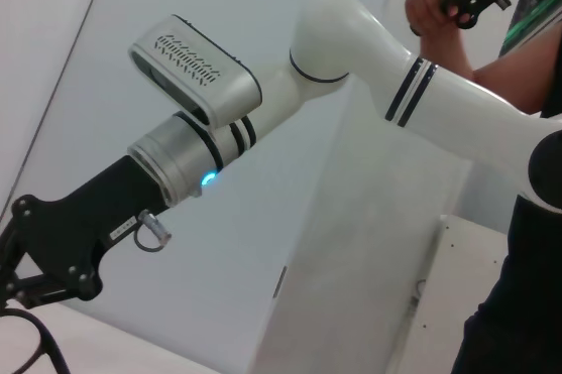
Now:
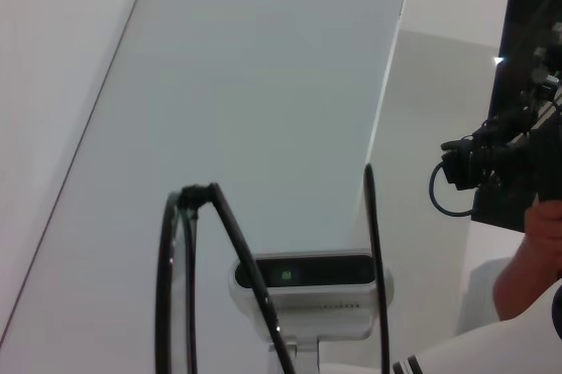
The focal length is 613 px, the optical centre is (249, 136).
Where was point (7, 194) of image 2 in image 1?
[38, 4]
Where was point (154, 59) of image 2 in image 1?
out of view
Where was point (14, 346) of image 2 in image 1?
[45, 144]
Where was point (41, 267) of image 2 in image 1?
[70, 78]
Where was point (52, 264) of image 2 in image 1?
[80, 76]
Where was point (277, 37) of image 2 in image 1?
out of view
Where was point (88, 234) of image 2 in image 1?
[112, 52]
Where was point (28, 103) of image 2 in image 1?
out of view
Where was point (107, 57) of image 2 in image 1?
out of view
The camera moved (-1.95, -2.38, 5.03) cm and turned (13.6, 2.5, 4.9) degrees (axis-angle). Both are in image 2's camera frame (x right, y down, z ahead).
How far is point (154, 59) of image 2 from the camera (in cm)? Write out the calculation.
Match in image 1: out of view, so can't triangulate
Estimated depth: about 89.5 cm
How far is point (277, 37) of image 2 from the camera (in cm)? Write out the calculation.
Match in image 1: out of view, so can't triangulate
Estimated depth: about 89.0 cm
